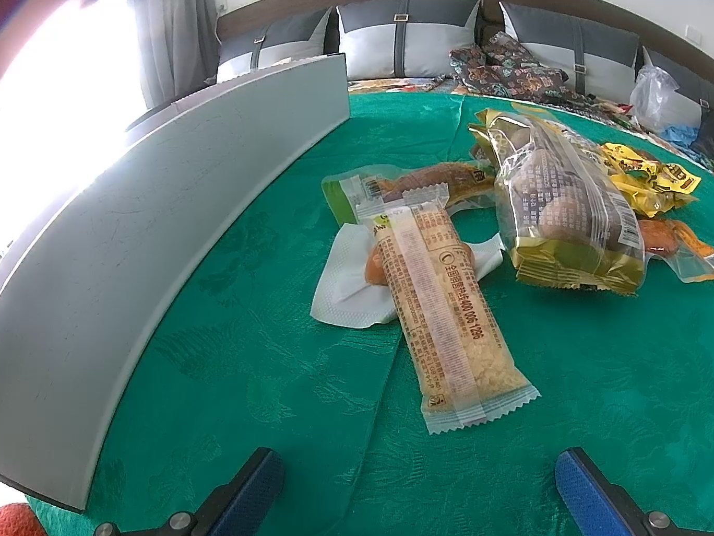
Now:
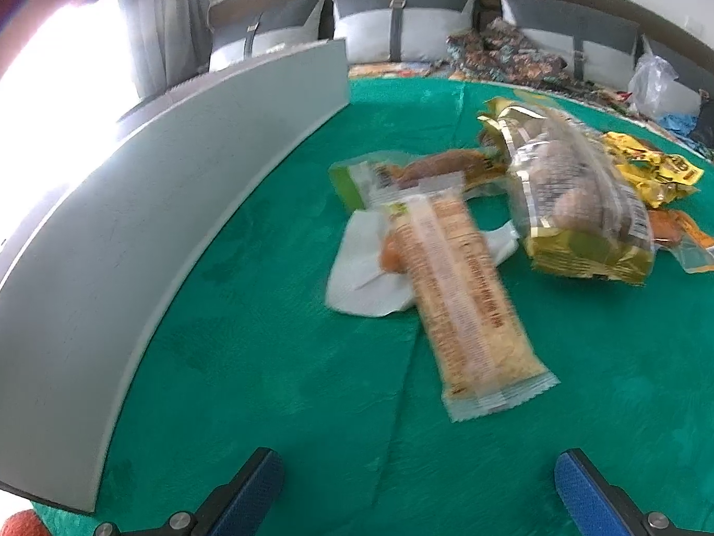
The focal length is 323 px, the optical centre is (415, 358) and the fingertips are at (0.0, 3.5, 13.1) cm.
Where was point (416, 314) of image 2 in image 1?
[398, 326]
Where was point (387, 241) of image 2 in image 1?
[373, 253]
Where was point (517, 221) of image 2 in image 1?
[504, 232]
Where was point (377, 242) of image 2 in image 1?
[364, 254]
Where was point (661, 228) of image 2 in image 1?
[656, 238]
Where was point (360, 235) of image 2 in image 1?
[347, 248]
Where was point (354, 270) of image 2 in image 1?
[340, 282]
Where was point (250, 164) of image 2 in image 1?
[249, 177]
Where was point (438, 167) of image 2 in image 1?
[427, 180]
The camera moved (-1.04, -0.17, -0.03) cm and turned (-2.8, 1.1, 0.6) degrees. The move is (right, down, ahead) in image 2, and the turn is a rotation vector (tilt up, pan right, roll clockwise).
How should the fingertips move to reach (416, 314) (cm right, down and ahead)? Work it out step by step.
In image 1: (398, 326)
Lens distortion: small
Corrected for the turn = (398, 326) rotated by (2.8, -1.1, -0.6) degrees = (391, 310)
Disparity in x = 391 - 416 = -25 px
Pixels from centre = 391 - 415 = -24 px
Depth = (focal length × move right - pixels from centre × move ahead) / disparity = (323 × (-1.04) - (-24) × (-0.03)) / (-25) = (-335.92 - 0.72) / (-25) = -336.64 / (-25) = 13.5 cm
Right of the camera = (x - centre x) × depth / focal length = (416 - 415) × 13.5 / 323 = 0.0 cm
Down from the camera = (y - centre y) × depth / focal length = (314 - 358) × 13.5 / 323 = -1.8 cm
From the fingertips = (right, down, depth) - fingertips = (0.0, -1.8, 13.5) - (0.0, 3.5, 13.1) = (0.0, -5.3, 0.4) cm
Between the fingers? no
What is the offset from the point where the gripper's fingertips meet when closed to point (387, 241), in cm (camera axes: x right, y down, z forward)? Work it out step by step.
In image 1: (373, 253)
Lens distortion: small
Corrected for the turn = (373, 253) rotated by (2.8, -1.1, -0.6) degrees = (365, 235)
Disparity in x = 365 - 387 = -22 px
Pixels from centre = 365 - 415 = -50 px
Depth = (focal length × move right - pixels from centre × move ahead) / disparity = (323 × (-1.04) - (-50) × (-0.03)) / (-22) = (-335.92 - 1.5) / (-22) = -337.42 / (-22) = 15.3 cm
Right of the camera ≈ -1.4 cm
Down from the camera ≈ -5.8 cm
From the fingertips = (right, down, depth) - fingertips = (-1.4, -5.8, 15.3) - (0.0, 3.5, 13.1) = (-1.4, -9.3, 2.2) cm
Between the fingers? no
